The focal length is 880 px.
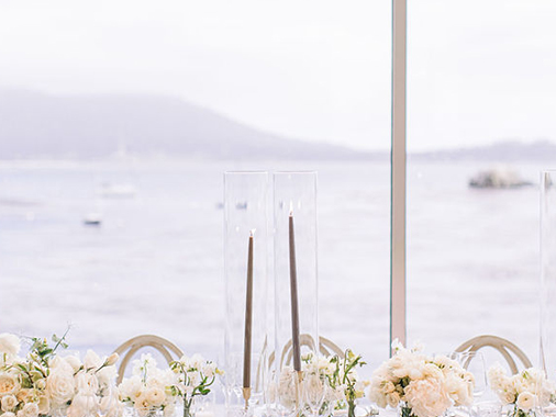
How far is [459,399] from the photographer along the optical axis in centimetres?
220

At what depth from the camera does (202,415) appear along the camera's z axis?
2.26 metres

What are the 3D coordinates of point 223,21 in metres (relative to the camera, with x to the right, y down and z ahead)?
(-0.77, -2.67, 12.60)

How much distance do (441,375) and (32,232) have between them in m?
13.3

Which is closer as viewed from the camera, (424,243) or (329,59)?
(329,59)

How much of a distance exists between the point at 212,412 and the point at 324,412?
13.0 inches

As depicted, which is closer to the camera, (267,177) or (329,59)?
(267,177)

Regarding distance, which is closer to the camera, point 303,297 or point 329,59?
point 303,297

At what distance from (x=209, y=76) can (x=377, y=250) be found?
439cm

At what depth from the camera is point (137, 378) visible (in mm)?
2178

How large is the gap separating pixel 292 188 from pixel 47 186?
43.2 feet

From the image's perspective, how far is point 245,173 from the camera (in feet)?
6.77

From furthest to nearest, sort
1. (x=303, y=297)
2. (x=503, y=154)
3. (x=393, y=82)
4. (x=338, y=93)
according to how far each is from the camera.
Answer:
(x=503, y=154) > (x=338, y=93) > (x=393, y=82) > (x=303, y=297)

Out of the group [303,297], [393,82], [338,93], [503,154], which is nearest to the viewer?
[303,297]

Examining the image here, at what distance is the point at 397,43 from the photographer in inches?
149

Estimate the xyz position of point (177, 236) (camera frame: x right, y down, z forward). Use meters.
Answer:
(-1.68, 0.47, 14.65)

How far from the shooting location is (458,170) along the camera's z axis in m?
13.6

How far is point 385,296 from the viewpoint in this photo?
14.4 metres

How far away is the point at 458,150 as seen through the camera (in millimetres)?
12378

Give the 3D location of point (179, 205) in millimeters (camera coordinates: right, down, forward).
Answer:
(-1656, -45, 14809)

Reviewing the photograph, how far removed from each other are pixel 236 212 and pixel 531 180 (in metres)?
12.8

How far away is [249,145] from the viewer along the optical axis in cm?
1284

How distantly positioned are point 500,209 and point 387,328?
10.2 ft
